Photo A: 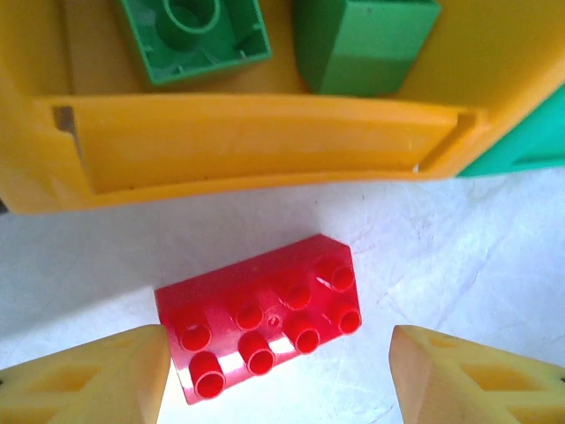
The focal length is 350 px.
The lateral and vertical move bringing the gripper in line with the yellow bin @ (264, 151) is zero centimetres left and five centimetres up.
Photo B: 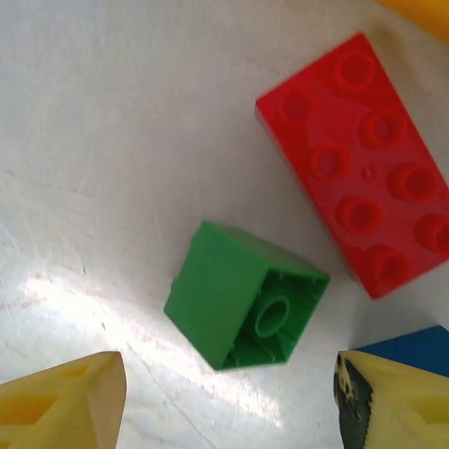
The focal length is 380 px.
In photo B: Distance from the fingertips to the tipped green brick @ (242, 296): two centimetres.
